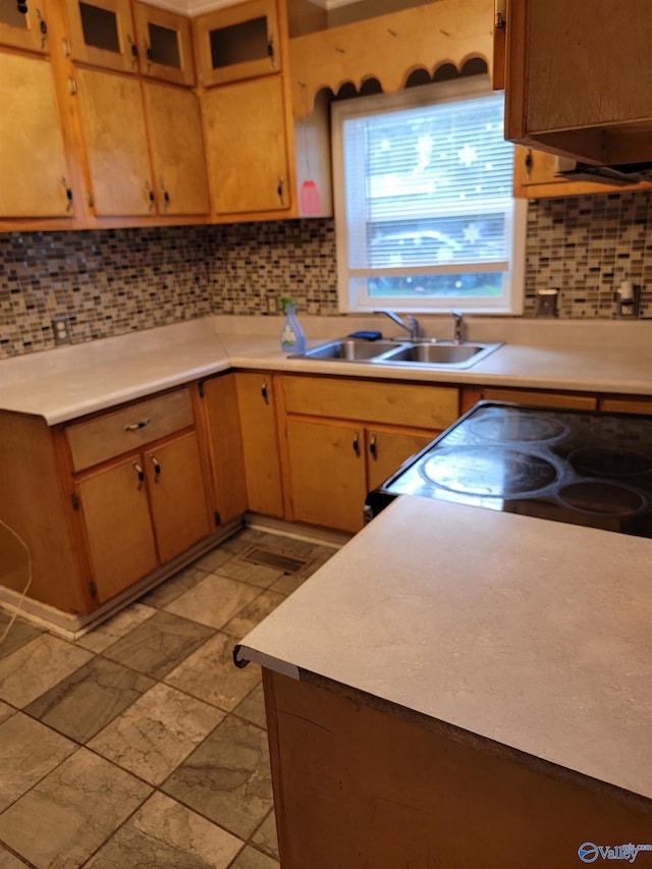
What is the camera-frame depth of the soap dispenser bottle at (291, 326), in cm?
281.2
